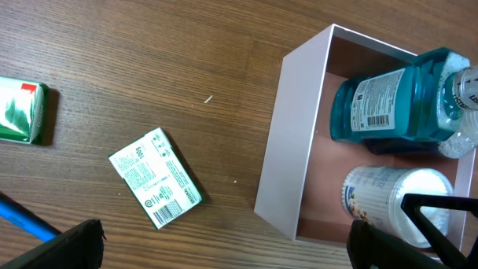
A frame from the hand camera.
[request] As a shutter curtain closes across the frame starting from the left, which is hidden last, the green packet at (10, 98) or the bottle at (407, 103)?
[reply] the bottle
[request] If the bottle at (407, 103) were packed so it is in the same image column as the green packet at (10, 98), would that mean pushing it left?
[reply] yes
[request] With sorted(objs, key=lambda o: o.x), would the container at (377, 185) appear before or after a detection at the image's centre column?
[reply] after
